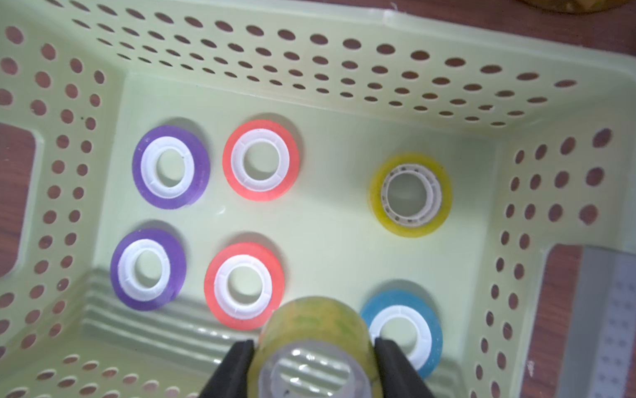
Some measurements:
[request] hey which is further back, the spot at [230, 392] or the spot at [114, 374]
Answer in a sentence.
[reply] In this photo, of the spot at [230, 392] and the spot at [114, 374], the more distant one is the spot at [114, 374].
[request] I want to know how far the spot at [118, 292] is from the camera. Answer in a sentence.
[reply] The spot at [118, 292] appears at a camera distance of 19.5 cm.
[request] Say whether the spot at [476, 297] sits closer to the lens than the spot at [492, 54] does. Reply YES or NO.
[reply] NO.
